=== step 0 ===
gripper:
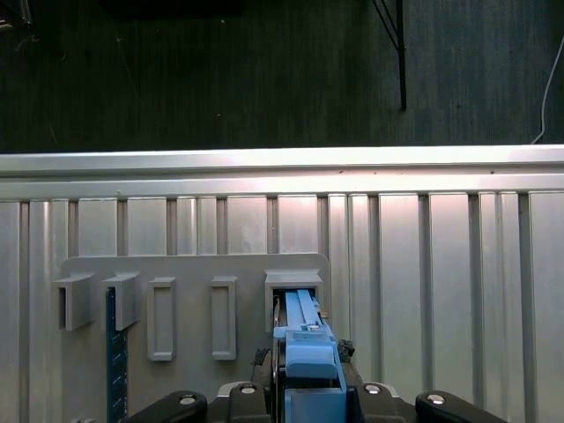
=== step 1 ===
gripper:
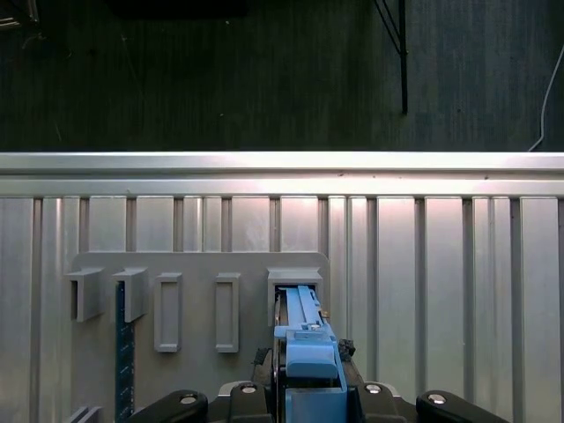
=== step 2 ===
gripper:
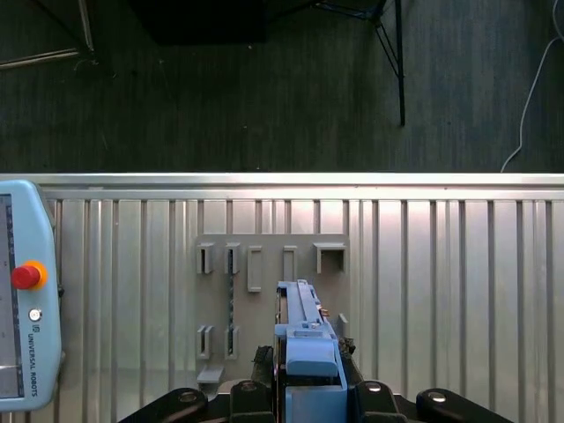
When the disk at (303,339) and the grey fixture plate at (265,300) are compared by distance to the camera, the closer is the disk.
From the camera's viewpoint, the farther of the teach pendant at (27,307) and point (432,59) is point (432,59).
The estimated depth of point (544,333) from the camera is 0.469 metres.
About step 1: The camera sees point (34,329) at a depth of 0.282 metres.
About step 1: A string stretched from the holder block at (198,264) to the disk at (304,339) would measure 0.166 metres.
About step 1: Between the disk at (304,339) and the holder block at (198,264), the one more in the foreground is the disk.
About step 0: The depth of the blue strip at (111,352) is 0.240 metres.
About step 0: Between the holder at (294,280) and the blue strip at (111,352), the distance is 0.137 metres.
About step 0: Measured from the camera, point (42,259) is 0.271 metres away.
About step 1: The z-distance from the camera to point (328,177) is 0.288 metres.
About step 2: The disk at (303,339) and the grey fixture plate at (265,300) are 0.339 metres apart.
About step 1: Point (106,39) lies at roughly 1.117 metres from the camera.
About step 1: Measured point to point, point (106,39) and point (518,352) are 1.322 metres apart.
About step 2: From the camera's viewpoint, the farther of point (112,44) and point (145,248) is point (112,44).
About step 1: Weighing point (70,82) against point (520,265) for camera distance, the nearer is point (520,265).
